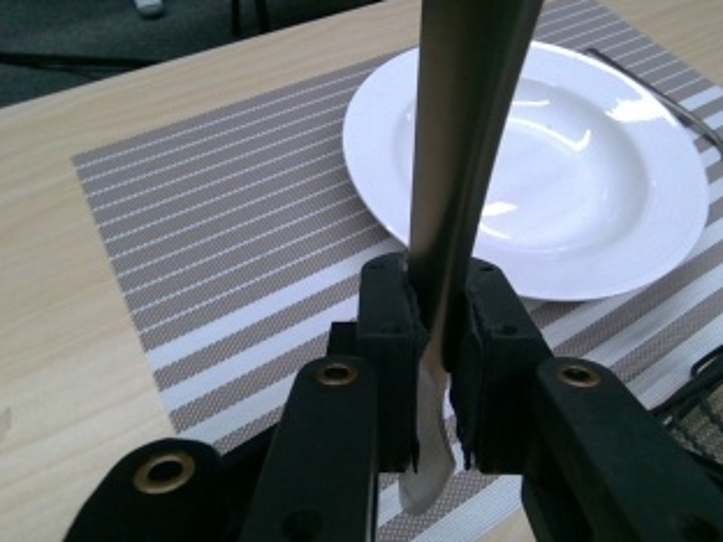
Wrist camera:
<question>Does the camera see the spot at pixel <184, 72> from a shorter distance than the placemat seen at <221, 216>?</question>
<answer>No</answer>
<question>What margin of depth does the plate seen at <589, 193> have over the spot at pixel <531, 279> (centimetres)?</question>
<answer>6.5 centimetres</answer>
<question>Which of the spot at pixel <327, 154> or the spot at pixel <290, 425> is the shorter distance from the camera?</question>
<answer>The spot at pixel <290, 425></answer>
